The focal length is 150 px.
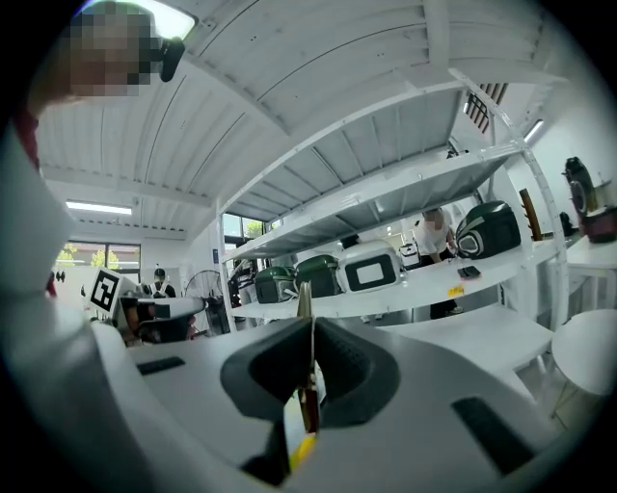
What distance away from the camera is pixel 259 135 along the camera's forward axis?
4.936 ft

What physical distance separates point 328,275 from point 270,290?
449 millimetres

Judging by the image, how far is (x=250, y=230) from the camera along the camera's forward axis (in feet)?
17.154

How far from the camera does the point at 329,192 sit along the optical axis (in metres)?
1.286

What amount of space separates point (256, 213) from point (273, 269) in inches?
26.59

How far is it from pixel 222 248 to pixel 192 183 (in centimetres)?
176.9

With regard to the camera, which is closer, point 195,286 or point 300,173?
point 300,173

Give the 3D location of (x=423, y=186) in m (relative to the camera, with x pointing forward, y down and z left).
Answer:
(0.536, -0.267, -0.500)

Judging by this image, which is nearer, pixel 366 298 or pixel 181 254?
pixel 366 298

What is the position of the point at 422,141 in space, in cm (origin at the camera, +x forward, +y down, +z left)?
(75.1, -74.3, -78.2)

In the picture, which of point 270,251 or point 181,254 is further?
point 181,254

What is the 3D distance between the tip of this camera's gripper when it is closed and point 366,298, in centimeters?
57.0

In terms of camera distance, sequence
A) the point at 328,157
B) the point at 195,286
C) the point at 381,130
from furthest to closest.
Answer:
the point at 195,286, the point at 328,157, the point at 381,130

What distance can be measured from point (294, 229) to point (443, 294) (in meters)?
0.667

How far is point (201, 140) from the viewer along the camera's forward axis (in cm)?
125.9

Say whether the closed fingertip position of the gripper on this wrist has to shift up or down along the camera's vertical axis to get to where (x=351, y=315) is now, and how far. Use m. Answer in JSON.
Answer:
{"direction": "down", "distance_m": 0.227}

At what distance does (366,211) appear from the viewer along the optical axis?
75.0cm

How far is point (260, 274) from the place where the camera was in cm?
105.6

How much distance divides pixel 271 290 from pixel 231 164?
6.371ft

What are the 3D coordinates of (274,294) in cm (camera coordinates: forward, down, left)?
(97.4, 34.4, 26.9)

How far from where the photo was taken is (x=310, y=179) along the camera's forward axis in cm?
106.6

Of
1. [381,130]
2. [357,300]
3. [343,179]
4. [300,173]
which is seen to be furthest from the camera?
[343,179]

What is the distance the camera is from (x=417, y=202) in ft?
2.449

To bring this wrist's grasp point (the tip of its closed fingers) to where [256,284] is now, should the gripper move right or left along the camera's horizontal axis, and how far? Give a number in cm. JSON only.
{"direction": "left", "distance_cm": 42.8}

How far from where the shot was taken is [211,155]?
1540mm

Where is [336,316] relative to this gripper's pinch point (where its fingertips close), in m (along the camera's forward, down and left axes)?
(0.459, 0.243, -0.108)

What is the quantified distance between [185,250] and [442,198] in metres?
4.988
